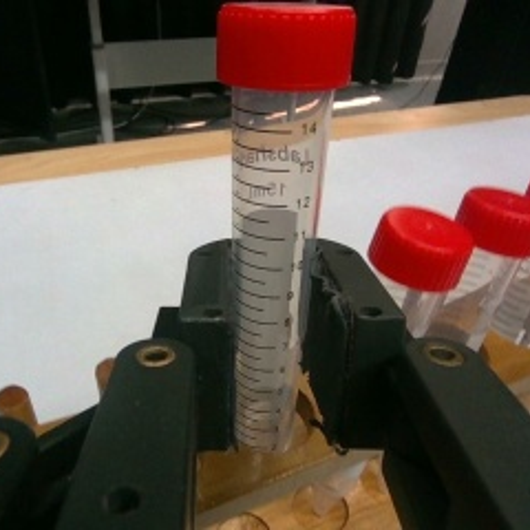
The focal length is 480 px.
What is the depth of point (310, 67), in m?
0.061
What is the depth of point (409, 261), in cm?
10.3
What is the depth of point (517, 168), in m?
0.439
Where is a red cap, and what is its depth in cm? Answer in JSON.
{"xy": [285, 43], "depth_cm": 5.9}
